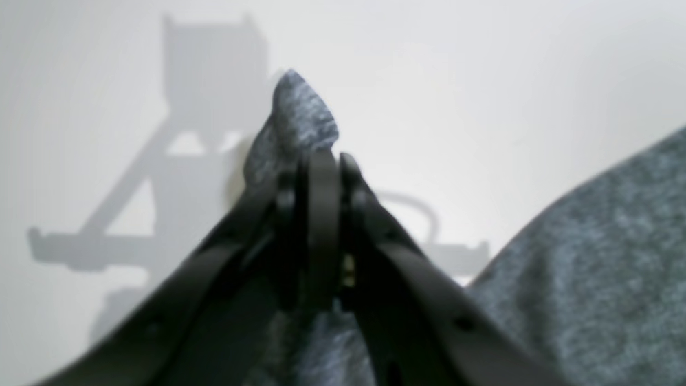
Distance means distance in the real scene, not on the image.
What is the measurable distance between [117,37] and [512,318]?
190 millimetres

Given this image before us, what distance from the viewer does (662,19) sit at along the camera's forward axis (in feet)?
0.46

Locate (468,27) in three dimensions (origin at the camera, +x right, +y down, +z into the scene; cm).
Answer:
(4.5, -6.0, 14.2)

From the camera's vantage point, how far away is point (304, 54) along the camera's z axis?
143 mm

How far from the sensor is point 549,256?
0.486ft

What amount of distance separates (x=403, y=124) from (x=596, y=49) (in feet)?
0.24

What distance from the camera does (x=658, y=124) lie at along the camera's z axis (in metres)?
0.14

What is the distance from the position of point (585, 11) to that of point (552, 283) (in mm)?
100

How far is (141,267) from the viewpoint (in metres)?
0.14

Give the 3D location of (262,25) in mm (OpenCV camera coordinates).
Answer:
(-31, -64, 142)

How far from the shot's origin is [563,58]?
14.2cm

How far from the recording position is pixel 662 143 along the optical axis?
0.483ft

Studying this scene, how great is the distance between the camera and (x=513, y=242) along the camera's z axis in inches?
5.76

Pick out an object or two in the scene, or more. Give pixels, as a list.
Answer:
- T-shirt [300,110]

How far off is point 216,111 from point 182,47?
1.09 inches
